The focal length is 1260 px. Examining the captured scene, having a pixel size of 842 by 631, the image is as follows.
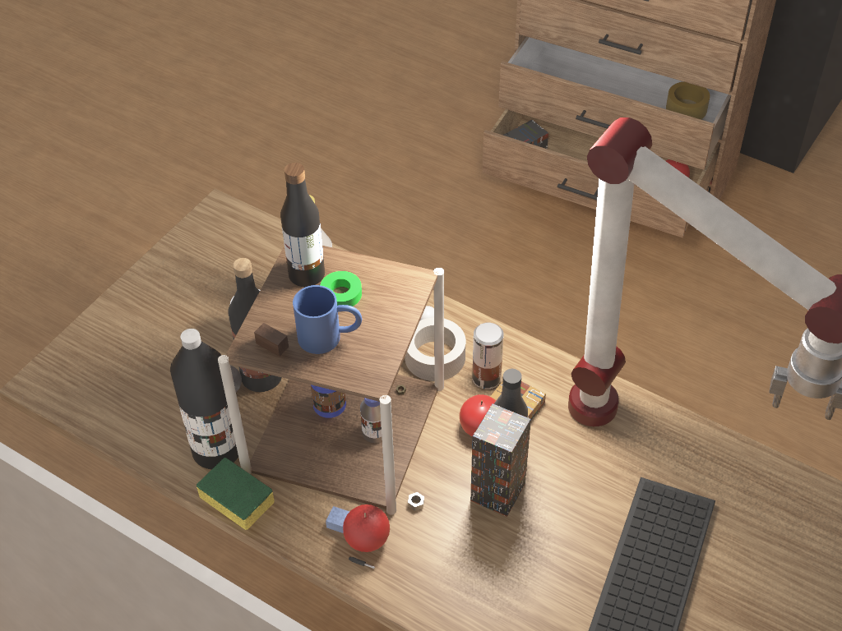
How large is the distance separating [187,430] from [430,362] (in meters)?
0.451

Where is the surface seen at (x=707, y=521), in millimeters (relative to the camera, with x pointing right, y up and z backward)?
(476, -342, -2102)

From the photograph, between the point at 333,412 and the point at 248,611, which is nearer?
the point at 248,611

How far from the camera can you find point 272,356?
1960mm

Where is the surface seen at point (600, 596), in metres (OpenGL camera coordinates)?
(0.286, -0.448, -2.016)

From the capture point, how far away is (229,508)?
2.101 meters

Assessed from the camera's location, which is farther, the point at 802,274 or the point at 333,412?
the point at 333,412

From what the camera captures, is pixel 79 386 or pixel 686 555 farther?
pixel 79 386

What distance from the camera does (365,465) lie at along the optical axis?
218.9cm

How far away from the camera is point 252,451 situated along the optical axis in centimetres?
222.2

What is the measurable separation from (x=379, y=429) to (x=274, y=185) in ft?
5.108

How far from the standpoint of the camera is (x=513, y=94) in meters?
3.259

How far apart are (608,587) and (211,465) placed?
705mm

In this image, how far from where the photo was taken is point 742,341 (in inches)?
126.08

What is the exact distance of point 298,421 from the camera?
225.2 cm

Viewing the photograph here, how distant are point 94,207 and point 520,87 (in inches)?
48.98

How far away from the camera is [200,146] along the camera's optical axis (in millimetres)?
3709
